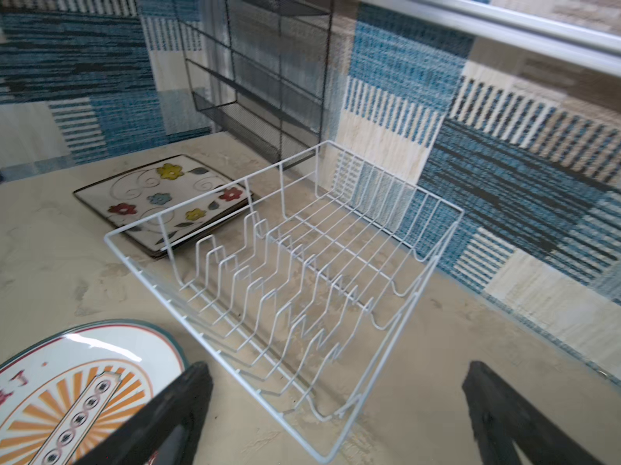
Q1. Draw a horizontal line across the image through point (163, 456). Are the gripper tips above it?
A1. Yes

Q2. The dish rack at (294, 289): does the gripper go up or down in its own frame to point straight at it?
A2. Down

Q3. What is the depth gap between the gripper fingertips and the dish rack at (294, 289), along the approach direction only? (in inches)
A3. 11.5 inches

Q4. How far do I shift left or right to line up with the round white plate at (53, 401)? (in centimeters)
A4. Left by 29.4 centimeters

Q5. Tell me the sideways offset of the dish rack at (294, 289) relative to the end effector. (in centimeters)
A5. Left by 7.0 centimeters

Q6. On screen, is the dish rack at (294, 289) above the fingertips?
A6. Yes

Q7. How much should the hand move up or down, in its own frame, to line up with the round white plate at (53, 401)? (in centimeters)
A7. Down by 18.3 centimeters

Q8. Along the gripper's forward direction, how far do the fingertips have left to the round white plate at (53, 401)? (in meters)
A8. 0.109 meters

